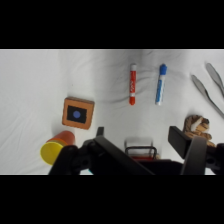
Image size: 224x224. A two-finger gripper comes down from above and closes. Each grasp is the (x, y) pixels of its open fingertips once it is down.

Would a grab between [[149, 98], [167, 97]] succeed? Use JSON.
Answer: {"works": true}

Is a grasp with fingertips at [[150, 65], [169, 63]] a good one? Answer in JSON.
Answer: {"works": false, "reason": "off_balance"}

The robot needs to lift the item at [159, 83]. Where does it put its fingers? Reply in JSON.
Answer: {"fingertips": [[151, 86], [170, 86]]}

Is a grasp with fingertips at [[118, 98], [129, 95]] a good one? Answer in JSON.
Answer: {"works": false, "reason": "finger_hits_object"}

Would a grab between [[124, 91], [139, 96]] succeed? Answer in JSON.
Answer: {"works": true}

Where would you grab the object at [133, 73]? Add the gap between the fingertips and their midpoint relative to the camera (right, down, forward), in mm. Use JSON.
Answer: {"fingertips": [[126, 85], [138, 85]], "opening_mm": 39, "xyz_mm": [64, -92, 394]}

